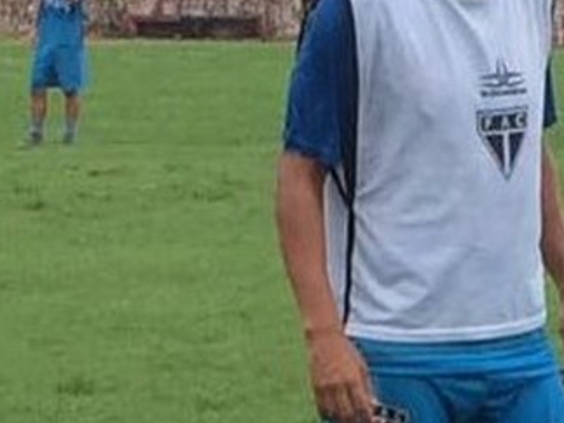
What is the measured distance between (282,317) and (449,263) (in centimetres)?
701

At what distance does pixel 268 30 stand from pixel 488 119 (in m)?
34.7

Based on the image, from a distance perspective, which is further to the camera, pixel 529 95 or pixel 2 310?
pixel 2 310

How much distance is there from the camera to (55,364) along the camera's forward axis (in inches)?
432

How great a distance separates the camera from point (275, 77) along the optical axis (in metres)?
29.5

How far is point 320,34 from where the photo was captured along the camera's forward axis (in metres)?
5.12

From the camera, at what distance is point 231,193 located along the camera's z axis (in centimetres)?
1808

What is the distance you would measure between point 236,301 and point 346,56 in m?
7.75

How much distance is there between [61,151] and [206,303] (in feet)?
28.8

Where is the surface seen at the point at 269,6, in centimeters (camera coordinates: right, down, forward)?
(-19, -316, 4002)

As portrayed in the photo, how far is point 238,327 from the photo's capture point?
39.1ft

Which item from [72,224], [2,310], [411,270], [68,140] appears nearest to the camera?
[411,270]

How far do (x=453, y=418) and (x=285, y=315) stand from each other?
7041mm

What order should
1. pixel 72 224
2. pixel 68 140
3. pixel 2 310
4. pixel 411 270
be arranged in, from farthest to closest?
pixel 68 140 > pixel 72 224 > pixel 2 310 > pixel 411 270

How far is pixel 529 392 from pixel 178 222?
11.3 metres

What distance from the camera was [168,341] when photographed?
37.9ft

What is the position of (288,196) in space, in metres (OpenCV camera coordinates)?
(0.01, -0.03, 5.16)

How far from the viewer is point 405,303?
17.1ft

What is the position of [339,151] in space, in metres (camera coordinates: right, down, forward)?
(0.11, -0.12, 5.19)

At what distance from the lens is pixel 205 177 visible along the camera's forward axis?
62.7 feet

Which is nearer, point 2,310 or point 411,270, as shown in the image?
point 411,270

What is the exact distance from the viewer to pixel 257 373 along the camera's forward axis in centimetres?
1061

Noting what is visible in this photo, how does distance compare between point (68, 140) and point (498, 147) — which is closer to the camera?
point (498, 147)
